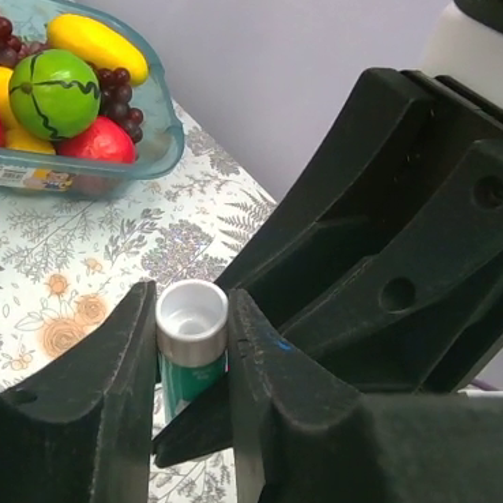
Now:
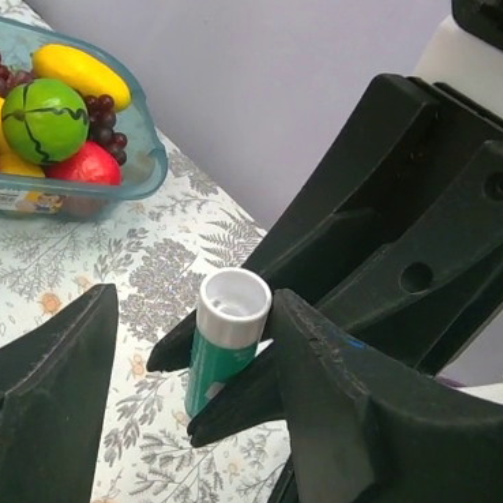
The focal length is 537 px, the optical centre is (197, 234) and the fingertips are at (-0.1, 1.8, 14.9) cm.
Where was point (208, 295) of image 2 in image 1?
[166, 310]
